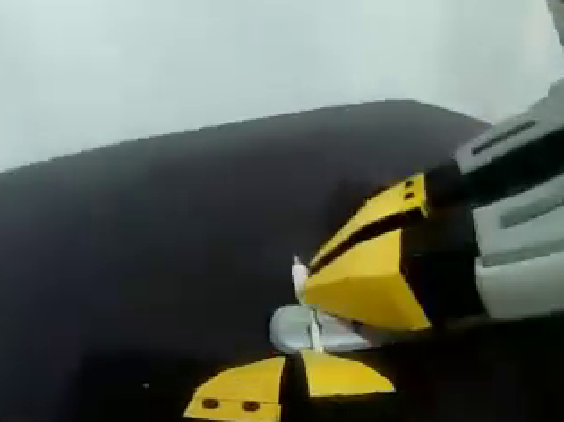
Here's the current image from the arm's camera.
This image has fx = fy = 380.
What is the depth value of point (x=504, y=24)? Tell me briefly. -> Point (x=504, y=24) has a depth from the camera of 20.7 in.
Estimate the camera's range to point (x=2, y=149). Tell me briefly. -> The camera sees point (x=2, y=149) at a depth of 9.8 in.
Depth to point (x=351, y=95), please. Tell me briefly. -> The camera sees point (x=351, y=95) at a depth of 16.7 in.
